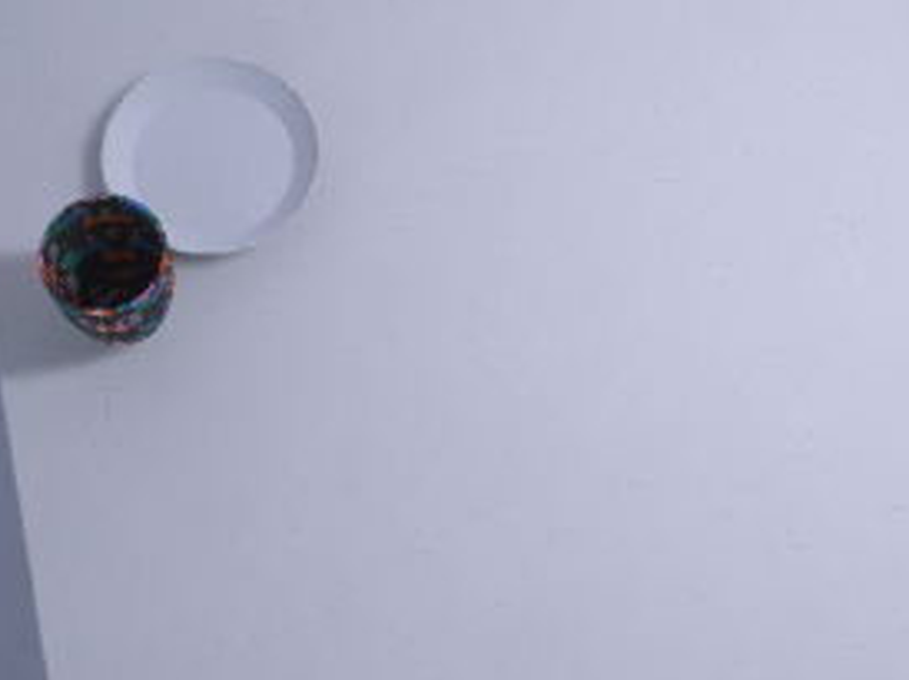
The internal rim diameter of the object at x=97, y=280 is 75 millimeters.
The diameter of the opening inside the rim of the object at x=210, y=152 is 151 millimeters.
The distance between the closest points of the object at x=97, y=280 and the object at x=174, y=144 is 11 millimeters.
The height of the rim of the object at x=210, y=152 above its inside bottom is 16 millimeters.
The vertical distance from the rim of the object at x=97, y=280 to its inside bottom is 97 millimeters.
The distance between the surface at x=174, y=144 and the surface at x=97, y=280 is 115 millimeters.
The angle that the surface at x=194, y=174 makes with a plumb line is 90 degrees.
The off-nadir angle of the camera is 19 degrees.
